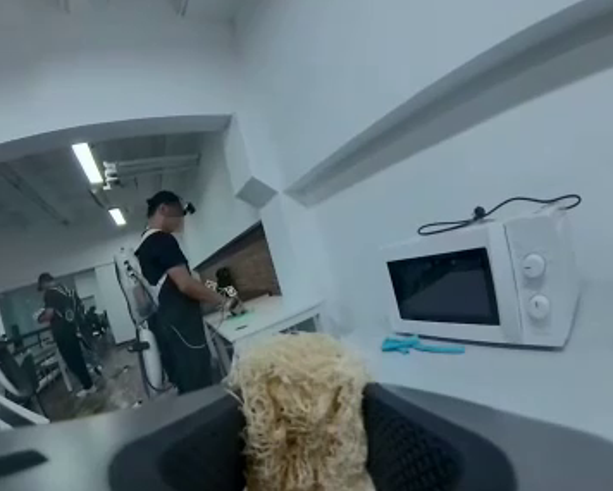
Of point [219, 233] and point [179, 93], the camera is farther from point [219, 233].
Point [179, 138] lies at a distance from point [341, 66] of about 2.92 metres.
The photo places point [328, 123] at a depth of 1.21 metres.
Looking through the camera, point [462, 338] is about 0.50 metres away.
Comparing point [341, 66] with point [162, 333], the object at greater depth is point [162, 333].
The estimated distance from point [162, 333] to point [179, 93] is 1.52 metres.
